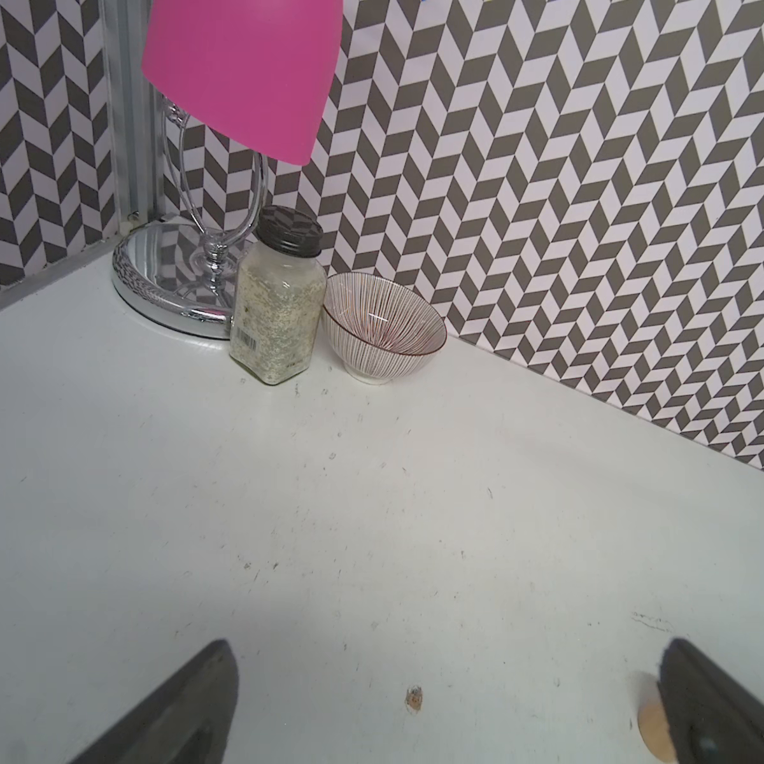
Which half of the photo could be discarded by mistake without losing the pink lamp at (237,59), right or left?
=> Right
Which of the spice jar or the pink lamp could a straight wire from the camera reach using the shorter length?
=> The pink lamp
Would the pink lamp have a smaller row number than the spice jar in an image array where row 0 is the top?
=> Yes
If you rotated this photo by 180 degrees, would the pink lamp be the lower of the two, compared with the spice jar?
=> Yes
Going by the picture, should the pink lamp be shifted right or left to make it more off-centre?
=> Left
